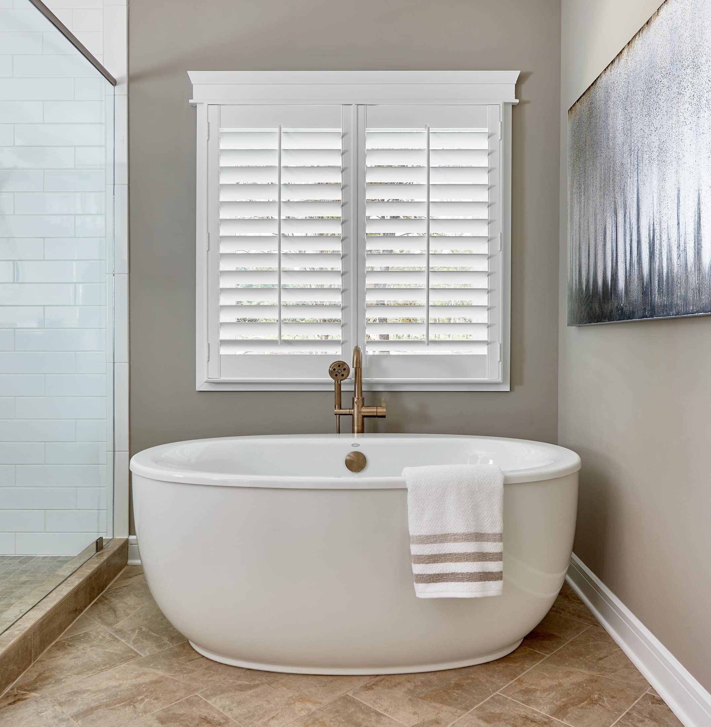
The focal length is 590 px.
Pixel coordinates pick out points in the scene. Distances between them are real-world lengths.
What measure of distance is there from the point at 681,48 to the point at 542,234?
1.07 meters

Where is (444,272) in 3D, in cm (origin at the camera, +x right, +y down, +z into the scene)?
(38, -39, 250)

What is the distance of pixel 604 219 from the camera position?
6.60ft

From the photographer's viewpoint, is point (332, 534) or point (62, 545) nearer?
point (332, 534)

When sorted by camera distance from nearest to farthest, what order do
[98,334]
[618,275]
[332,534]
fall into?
[332,534] → [618,275] → [98,334]

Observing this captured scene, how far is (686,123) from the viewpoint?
1.48 metres

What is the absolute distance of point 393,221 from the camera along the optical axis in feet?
8.16

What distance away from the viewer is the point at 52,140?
2.01 metres

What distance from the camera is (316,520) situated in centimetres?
157

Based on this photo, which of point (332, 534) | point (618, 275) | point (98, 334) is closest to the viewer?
point (332, 534)

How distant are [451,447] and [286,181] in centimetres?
129

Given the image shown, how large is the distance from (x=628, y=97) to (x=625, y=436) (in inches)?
41.7

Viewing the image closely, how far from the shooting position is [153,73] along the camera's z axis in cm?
254

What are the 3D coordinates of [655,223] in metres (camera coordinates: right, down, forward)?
(0.84, -0.39, 1.65)

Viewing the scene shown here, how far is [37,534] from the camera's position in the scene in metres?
1.94

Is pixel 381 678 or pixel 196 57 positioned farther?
pixel 196 57

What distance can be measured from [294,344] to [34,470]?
108 centimetres

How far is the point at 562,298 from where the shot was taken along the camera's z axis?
2512 millimetres

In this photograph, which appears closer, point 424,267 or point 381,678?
point 381,678

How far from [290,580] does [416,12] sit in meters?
2.32

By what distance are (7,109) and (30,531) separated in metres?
1.30

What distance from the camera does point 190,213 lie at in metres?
2.54

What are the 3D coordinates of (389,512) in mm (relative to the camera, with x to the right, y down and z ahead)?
(91, 396, 1566)
